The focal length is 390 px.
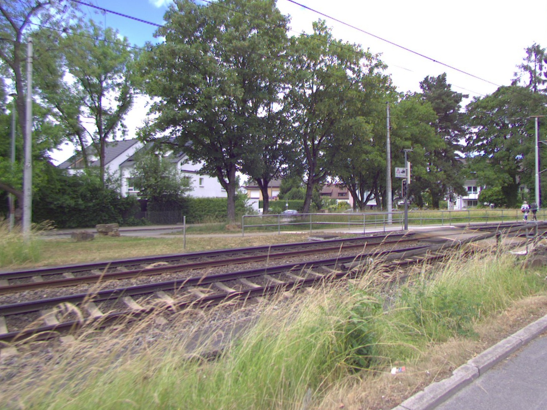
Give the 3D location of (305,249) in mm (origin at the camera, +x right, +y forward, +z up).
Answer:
(1048, 12680, -1405)

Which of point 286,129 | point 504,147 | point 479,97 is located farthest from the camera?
point 504,147

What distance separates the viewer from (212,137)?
20507 millimetres

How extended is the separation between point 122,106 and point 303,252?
111ft

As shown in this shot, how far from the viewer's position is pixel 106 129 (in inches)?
1471

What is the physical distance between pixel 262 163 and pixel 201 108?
4.66 metres

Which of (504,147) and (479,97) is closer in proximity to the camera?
(479,97)

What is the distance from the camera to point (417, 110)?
39728mm

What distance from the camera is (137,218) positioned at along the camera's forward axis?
3402cm

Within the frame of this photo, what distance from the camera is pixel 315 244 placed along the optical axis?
14830 mm

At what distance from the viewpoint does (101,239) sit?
16635mm

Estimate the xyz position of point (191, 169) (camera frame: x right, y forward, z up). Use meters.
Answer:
(-10.03, 47.15, 4.24)

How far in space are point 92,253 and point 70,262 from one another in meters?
1.60

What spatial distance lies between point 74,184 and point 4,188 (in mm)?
16815

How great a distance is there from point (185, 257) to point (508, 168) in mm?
46477

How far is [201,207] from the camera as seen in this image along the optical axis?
4138 cm

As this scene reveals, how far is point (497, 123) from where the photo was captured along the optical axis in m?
54.0

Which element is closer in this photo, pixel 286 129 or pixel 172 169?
pixel 286 129

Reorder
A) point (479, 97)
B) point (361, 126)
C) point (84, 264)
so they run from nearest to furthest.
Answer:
point (84, 264) < point (361, 126) < point (479, 97)

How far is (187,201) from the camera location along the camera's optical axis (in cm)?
3989

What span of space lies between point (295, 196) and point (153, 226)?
4328 cm

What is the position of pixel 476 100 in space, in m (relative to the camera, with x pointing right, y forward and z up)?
(25.81, 48.77, 12.75)

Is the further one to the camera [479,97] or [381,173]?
[479,97]
